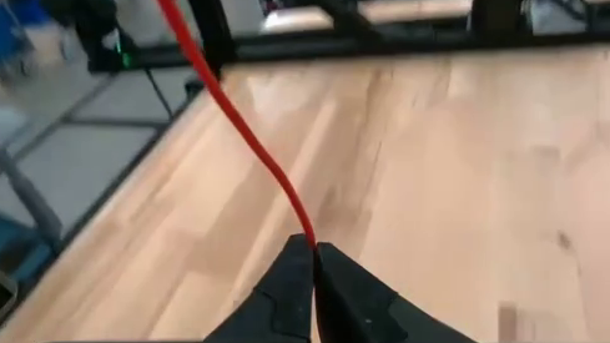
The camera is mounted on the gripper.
Q1. Depth estimate for the spot at (220,117), please. (in cm)
A1. About 49 cm.

Q2. What is the depth value of the spot at (107,241)? (in cm)
A2. Roughly 36 cm.

Q3. Does the spot at (151,99) lie farther from the camera than the spot at (477,137)? (Y/N)
A3. Y

Q4. From the camera, how far is the spot at (323,225)? (in cm)
A4. It's about 33 cm away.

Q5. distance camera the spot at (398,114)
(in cm)
A5. Approximately 42 cm.

Q6. Give the depth of the spot at (119,211) relative to the camera. (in cm)
A6. 39 cm or so.

